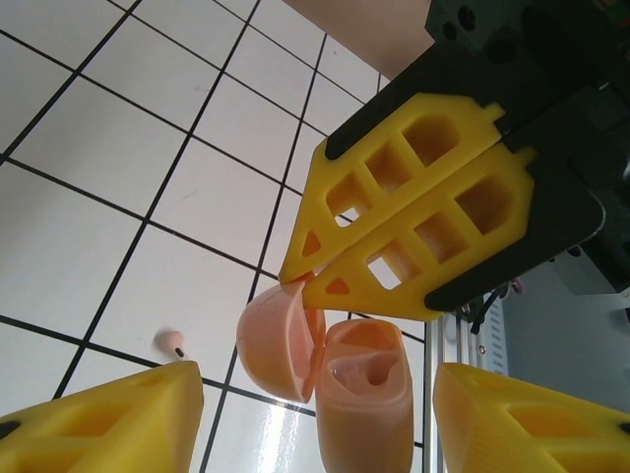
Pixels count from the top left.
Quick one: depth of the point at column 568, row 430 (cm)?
6.6 cm

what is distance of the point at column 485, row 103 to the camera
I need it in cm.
8.2 cm

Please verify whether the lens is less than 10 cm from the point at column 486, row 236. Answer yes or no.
yes

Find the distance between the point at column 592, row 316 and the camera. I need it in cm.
57.7 cm

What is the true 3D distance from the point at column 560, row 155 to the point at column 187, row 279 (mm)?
273 mm

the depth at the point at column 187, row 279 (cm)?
30.2 cm

